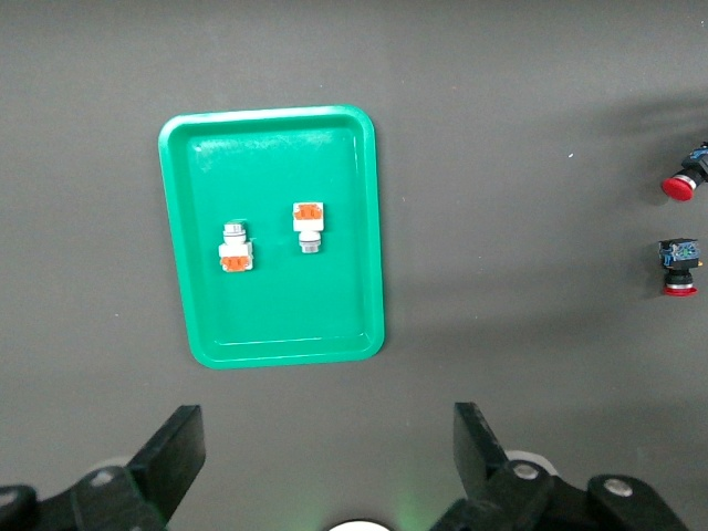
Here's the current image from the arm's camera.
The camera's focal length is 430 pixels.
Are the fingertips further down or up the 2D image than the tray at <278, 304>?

down

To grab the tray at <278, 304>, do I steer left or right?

left

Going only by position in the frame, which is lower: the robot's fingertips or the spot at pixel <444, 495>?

the spot at pixel <444, 495>

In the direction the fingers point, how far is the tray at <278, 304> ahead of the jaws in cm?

43.0

